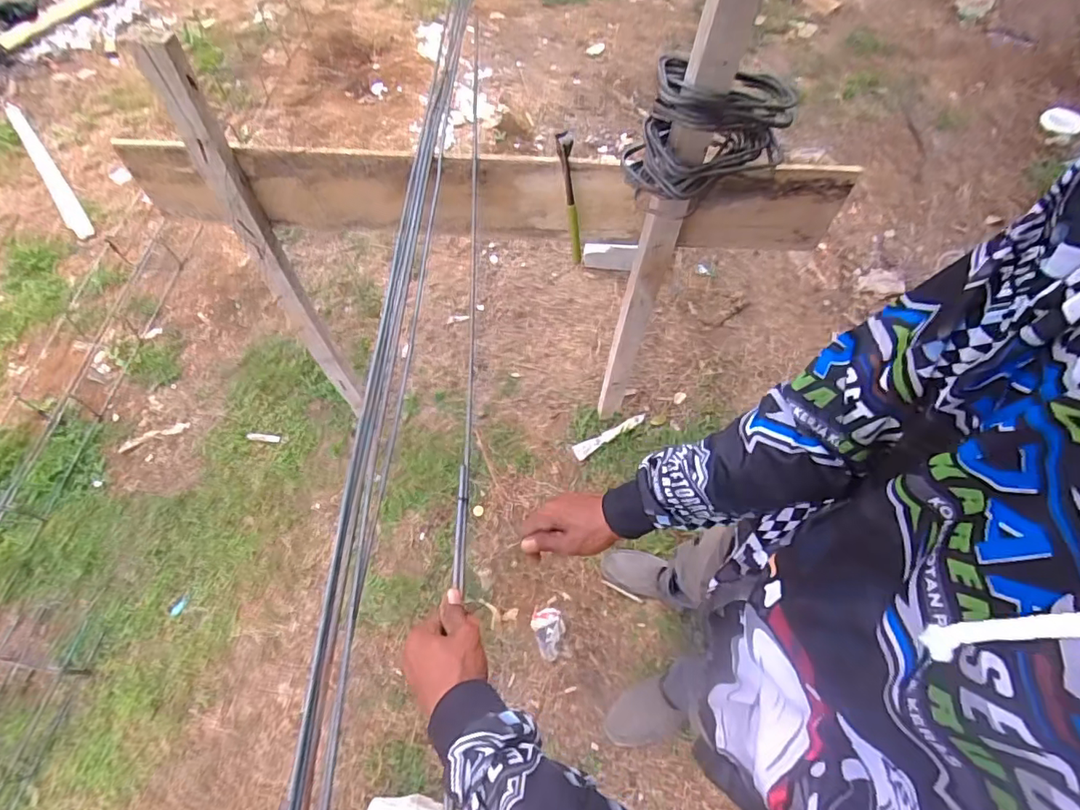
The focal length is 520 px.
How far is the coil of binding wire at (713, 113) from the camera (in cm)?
73.2
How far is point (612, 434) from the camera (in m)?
1.476
